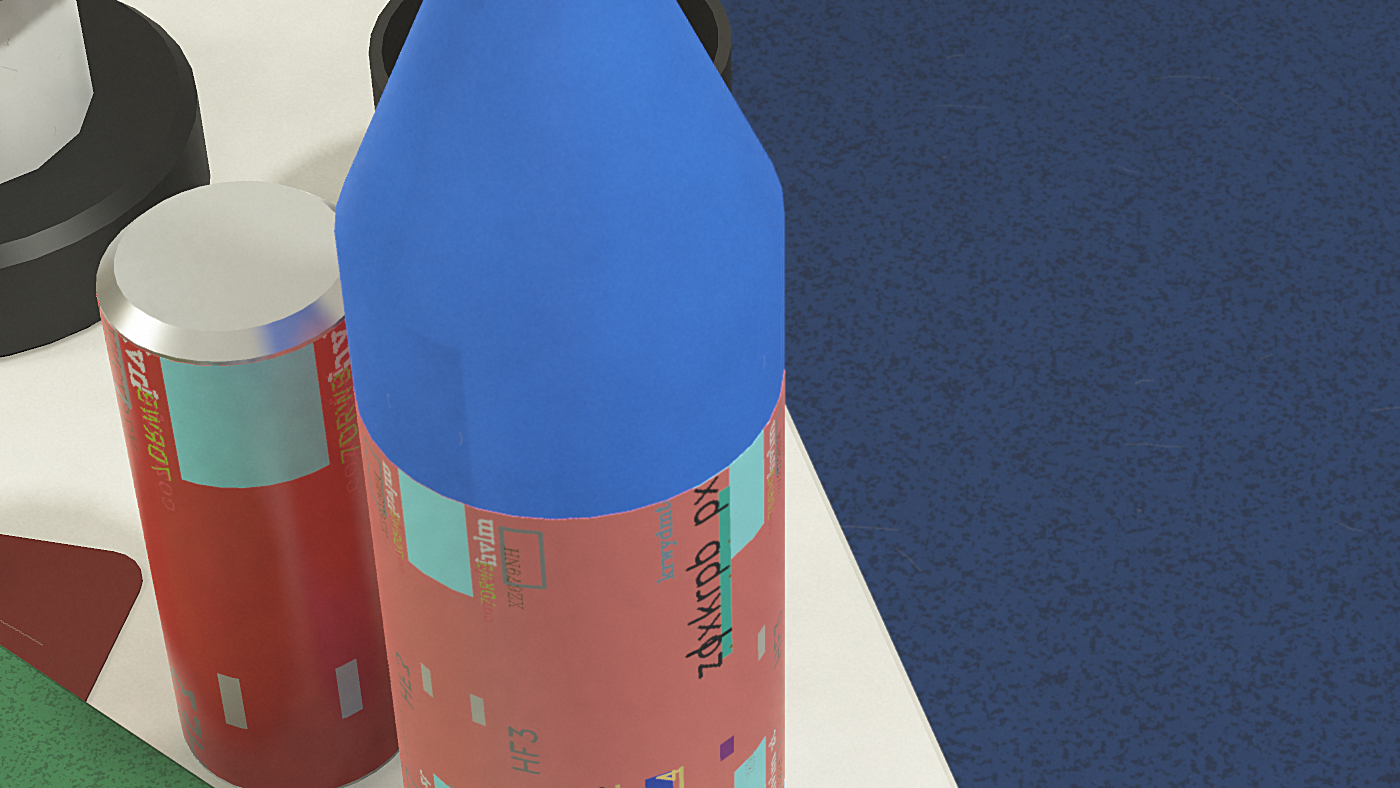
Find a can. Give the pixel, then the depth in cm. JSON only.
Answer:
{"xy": [251, 482], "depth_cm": 60.8}

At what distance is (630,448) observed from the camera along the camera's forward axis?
517 millimetres

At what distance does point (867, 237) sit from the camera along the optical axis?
2185 millimetres

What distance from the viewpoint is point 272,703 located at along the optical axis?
2.137ft

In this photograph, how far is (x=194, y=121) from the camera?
31.61 inches

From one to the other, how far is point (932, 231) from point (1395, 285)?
0.32 m

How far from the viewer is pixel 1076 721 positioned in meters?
1.85

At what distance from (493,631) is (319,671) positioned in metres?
0.11

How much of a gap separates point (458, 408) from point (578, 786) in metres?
0.09

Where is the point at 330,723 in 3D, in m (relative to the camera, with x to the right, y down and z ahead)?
(-0.078, 0.069, 0.659)

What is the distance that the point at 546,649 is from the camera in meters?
0.55

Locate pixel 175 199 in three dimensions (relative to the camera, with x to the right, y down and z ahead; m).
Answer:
(-0.103, -0.038, 0.616)

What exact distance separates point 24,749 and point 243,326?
0.11 m

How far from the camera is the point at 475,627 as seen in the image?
549mm

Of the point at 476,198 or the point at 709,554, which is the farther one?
the point at 709,554

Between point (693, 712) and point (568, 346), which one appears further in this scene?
point (693, 712)

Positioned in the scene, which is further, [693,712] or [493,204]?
[693,712]

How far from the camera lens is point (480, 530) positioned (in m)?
0.53
